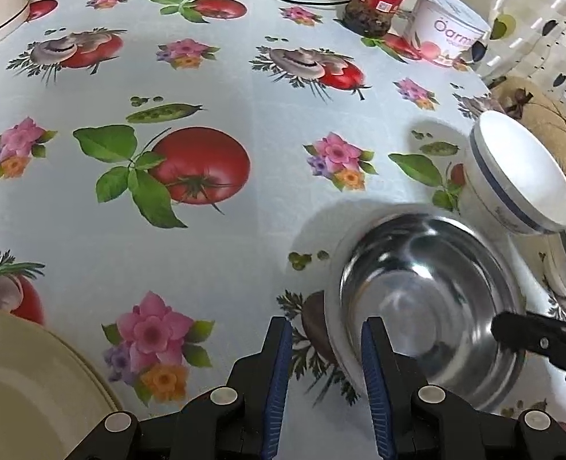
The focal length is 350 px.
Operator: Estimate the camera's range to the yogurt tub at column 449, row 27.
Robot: 14.1 in
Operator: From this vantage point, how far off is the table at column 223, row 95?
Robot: 10.4 in
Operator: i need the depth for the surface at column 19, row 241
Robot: 6.6 in
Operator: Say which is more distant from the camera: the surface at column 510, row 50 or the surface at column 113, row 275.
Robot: the surface at column 510, row 50
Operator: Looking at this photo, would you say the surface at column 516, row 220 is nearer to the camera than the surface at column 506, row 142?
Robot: yes
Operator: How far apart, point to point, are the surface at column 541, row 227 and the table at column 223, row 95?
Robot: 10.1 in
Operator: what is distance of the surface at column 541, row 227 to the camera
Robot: 7.6 in
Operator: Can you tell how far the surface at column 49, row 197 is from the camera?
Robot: 7.3 in
